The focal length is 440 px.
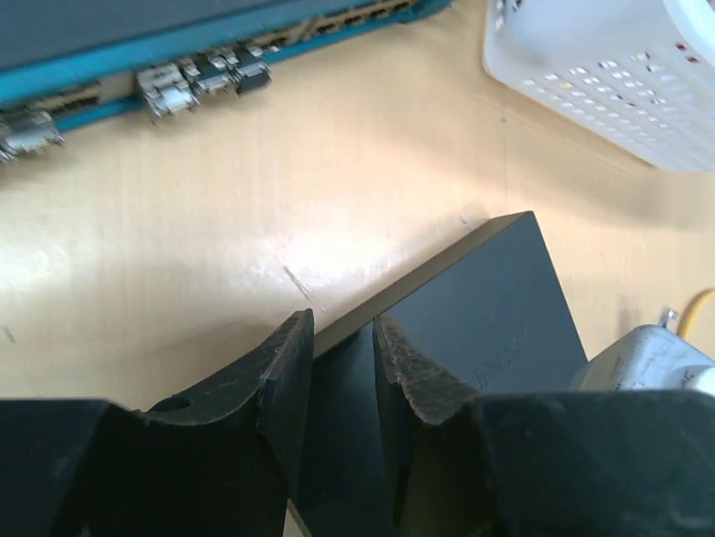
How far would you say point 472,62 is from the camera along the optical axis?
0.225 meters

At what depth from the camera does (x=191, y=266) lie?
151mm

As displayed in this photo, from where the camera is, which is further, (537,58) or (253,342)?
(537,58)

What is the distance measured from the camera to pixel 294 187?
17.2cm

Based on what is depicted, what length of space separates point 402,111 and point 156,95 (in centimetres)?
10.9

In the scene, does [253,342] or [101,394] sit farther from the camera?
[253,342]

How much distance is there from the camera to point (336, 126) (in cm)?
18.2

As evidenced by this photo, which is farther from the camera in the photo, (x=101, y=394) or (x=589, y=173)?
(x=589, y=173)

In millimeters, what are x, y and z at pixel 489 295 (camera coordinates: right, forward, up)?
(55, 184, -9)

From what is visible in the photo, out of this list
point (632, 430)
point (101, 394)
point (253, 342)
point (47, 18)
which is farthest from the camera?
point (253, 342)

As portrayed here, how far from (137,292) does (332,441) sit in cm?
8.0

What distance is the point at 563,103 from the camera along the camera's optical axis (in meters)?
0.227

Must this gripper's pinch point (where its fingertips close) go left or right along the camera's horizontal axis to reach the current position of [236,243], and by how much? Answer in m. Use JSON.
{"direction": "left", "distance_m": 0.039}

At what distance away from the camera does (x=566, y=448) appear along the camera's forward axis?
32mm

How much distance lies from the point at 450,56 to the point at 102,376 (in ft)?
0.675

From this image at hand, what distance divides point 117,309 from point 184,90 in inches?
2.83

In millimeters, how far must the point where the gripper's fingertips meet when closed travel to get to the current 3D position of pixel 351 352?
11

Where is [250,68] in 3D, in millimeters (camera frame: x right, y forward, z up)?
(-36, 144, 68)

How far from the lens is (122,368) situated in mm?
139

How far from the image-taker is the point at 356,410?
0.150 metres

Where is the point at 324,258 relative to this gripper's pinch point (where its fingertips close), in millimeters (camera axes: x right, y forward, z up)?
(-9, 28, 23)

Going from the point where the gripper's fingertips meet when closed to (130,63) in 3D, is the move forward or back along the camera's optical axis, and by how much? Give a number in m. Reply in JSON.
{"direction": "back", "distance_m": 0.042}

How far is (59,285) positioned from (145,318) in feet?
0.086

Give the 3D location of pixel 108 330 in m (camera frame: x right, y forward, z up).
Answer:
(-0.080, 0.138, -0.018)

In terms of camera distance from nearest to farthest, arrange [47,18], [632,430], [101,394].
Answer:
1. [632,430]
2. [47,18]
3. [101,394]

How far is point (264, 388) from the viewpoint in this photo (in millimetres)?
84

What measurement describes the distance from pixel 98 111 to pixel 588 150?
26.6cm
